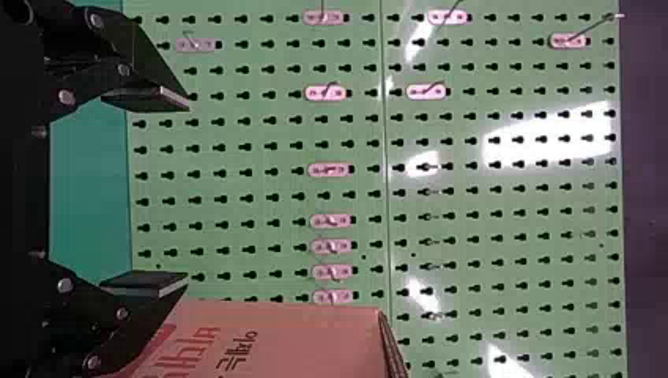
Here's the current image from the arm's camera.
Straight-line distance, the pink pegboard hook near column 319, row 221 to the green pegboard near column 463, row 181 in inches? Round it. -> 12 inches
